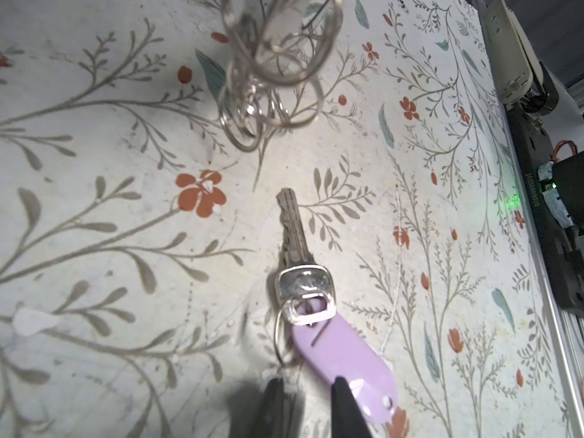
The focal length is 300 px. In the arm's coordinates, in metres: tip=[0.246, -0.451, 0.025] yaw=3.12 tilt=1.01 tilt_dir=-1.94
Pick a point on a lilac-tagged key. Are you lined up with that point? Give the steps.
Lilac-tagged key: pixel (329, 344)
Where the gripper would land if it went straight down: (288, 396)
Gap right in the picture ≈ 0.014 m
Gap up in the picture ≈ 0.015 m
Picture right, in the arm's axes = (cos(yaw), sin(yaw)) = (cos(3.12), sin(3.12)) = (-1.000, 0.022)
Picture up, in the arm's axes = (-sin(yaw), cos(yaw)) = (-0.022, -1.000)
Move = gap right × picture right + gap up × picture up = 0.014 × (-1.000, 0.022) + 0.015 × (-0.022, -1.000) = (-0.014, -0.015) m
Target = tip + move = (0.246, -0.451) + (-0.014, -0.015) = (0.232, -0.466) m
Length of the move = √((-0.014)² + (-0.015)²) = 0.021 m
Lined up (within 0.02 m)? 0.021 ≥ 0.02, so no
